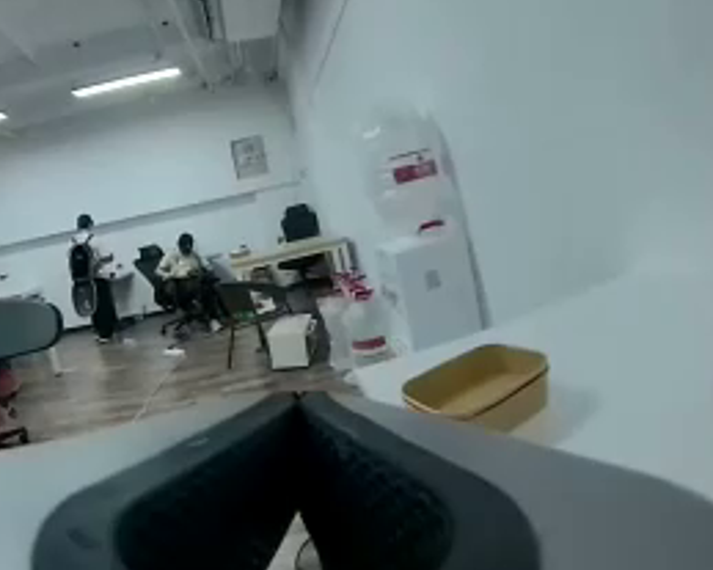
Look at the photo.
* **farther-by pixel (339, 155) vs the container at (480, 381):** 2.66m
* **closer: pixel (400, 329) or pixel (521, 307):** pixel (521, 307)
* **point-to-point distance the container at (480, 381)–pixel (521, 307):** 0.81m
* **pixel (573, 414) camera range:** 0.47m
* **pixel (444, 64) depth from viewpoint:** 1.27m
